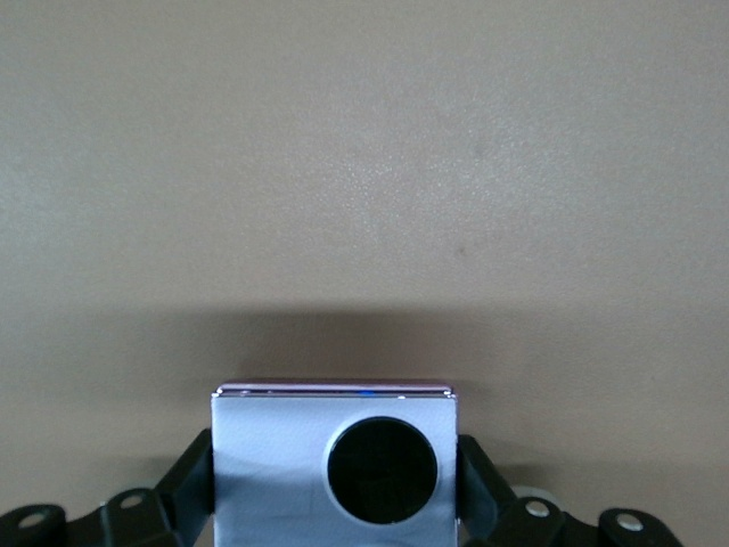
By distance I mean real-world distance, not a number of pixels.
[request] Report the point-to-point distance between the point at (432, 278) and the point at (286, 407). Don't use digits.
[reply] Two inches
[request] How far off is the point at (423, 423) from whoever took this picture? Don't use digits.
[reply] Five inches
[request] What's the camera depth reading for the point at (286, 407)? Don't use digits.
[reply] Five inches
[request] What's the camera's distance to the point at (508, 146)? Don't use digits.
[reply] Five inches
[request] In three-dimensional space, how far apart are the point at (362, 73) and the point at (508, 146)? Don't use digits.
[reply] Two inches
